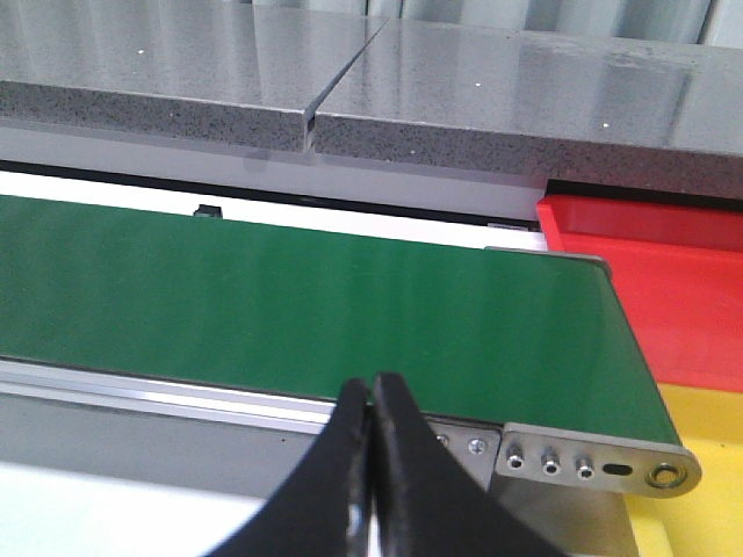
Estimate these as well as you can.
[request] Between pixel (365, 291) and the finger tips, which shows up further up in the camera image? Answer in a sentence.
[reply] Pixel (365, 291) is further up in the camera image.
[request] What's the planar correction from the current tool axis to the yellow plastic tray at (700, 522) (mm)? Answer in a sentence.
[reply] In its own frame, the gripper should go toward the yellow plastic tray by 160 mm to the right and 148 mm down.
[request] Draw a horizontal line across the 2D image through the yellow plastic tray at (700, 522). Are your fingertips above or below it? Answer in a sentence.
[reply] The fingertips appear above the yellow plastic tray at (700, 522) in the 2D image.
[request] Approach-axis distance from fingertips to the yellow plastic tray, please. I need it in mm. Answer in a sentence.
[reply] In the pointing direction, the distance still to close between the jaws and the yellow plastic tray is 124 mm.
